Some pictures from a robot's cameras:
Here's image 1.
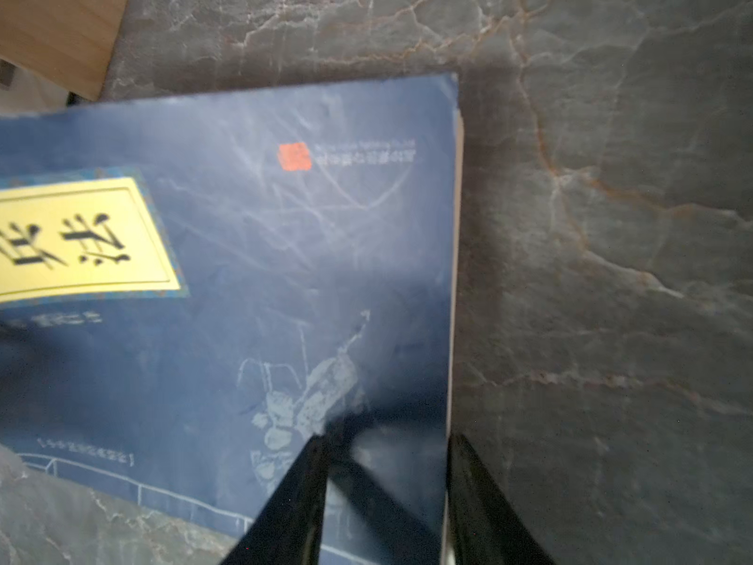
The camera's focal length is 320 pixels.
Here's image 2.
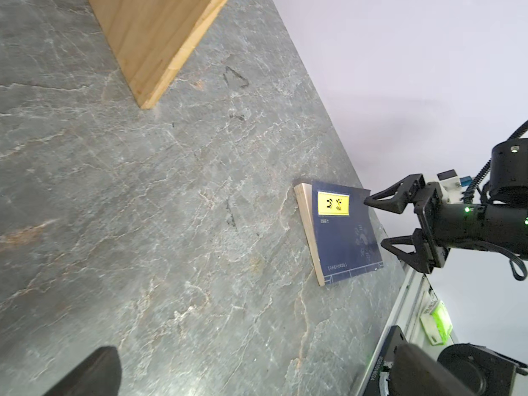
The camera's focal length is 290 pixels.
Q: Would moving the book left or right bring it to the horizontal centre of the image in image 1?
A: right
